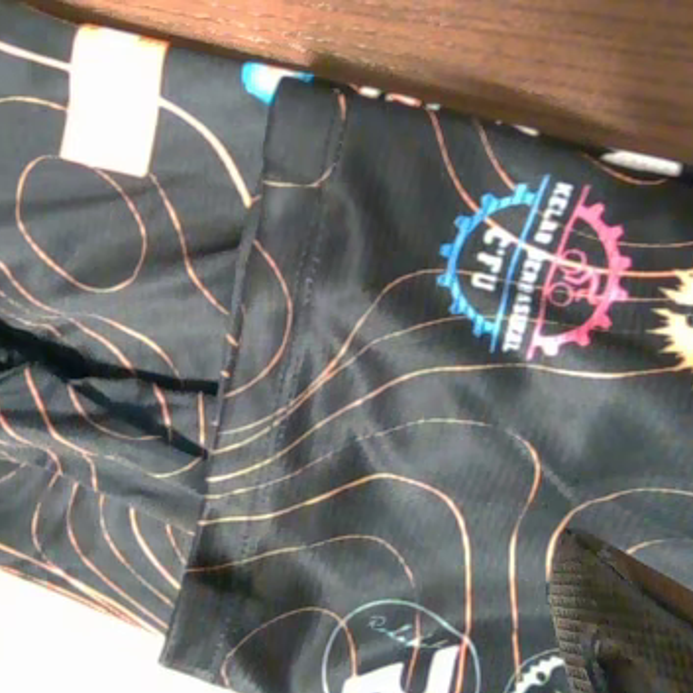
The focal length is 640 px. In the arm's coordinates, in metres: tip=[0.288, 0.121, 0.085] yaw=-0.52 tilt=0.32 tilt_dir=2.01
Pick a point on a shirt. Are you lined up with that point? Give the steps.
Shirt: pixel (426, 393)
Spot straight below the gripper: (341, 407)
Error right in the picture ~ 0.022 m
Error up in the picture ~ 0.006 m
Picture right, in the arm's axes = (cos(yaw), sin(yaw)) = (cos(-0.52), sin(-0.52)) = (0.868, -0.497)
Picture up, in the arm's axes = (-sin(yaw), cos(yaw)) = (0.497, 0.868)
Move = error right * picture right + error up * picture up = 0.022 * (0.868, -0.497) + 0.006 * (0.497, 0.868) = (0.022, -0.006) m
Target = tip + move = (0.288, 0.121) + (0.022, -0.006) = (0.310, 0.115) m
Distance to move = sqrt(0.022**2 + (-0.006)**2) = 0.023 m
Lined up (within 0.02 m)? 0.023 >= 0.02, so no
